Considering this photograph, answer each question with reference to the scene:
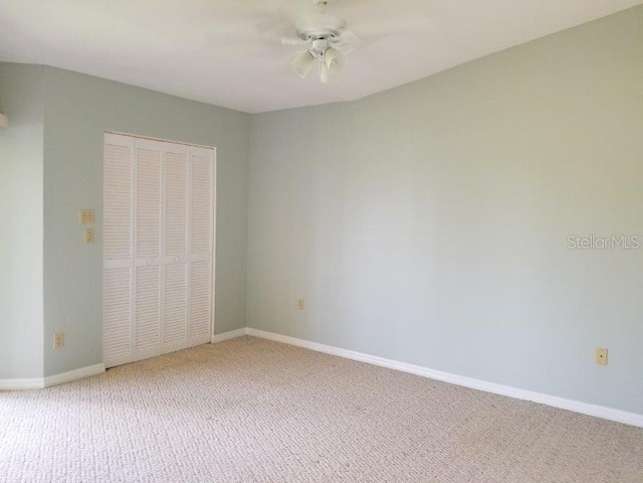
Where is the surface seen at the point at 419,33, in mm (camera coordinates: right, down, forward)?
(612, -1296, 2873)

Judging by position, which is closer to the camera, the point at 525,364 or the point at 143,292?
the point at 525,364

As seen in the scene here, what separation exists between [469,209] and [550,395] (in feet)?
4.68

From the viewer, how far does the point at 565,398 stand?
10.3 feet

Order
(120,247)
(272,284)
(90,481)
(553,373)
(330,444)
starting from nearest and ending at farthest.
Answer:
(90,481) → (330,444) → (553,373) → (120,247) → (272,284)

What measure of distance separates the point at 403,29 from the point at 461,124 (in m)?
1.03

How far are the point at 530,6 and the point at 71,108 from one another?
324cm

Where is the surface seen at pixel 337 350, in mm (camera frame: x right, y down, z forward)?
(147, 1029, 4340)

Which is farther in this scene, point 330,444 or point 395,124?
point 395,124

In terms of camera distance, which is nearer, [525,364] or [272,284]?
[525,364]

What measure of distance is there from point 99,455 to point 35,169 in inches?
82.1

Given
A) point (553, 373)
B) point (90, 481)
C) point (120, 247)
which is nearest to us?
point (90, 481)

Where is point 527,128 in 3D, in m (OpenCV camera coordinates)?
(1.46, -0.80, 3.25)

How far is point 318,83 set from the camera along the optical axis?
147 inches

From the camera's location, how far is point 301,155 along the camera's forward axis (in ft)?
15.0

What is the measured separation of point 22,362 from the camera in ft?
11.1

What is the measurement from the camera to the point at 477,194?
348 centimetres

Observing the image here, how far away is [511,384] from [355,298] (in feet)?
4.84

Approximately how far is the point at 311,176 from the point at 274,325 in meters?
1.59

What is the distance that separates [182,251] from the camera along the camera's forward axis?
4.38 meters

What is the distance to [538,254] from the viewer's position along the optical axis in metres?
3.22

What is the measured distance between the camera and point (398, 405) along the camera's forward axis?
3195 millimetres

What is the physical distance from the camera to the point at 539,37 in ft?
10.4
